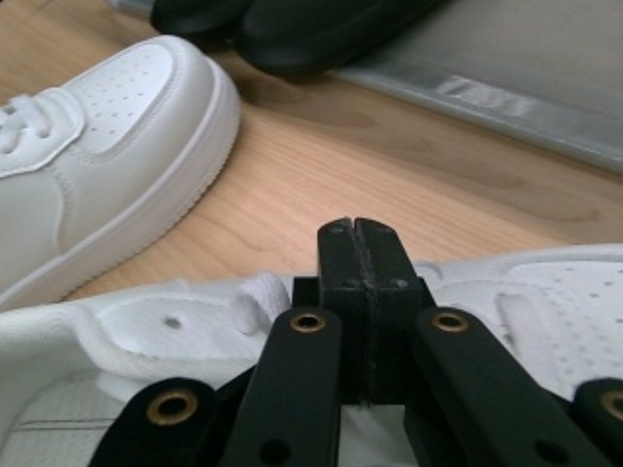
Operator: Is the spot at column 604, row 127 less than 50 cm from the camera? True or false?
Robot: true
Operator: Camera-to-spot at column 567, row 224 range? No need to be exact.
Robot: about 18 cm
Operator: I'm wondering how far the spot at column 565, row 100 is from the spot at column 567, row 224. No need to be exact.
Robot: about 7 cm
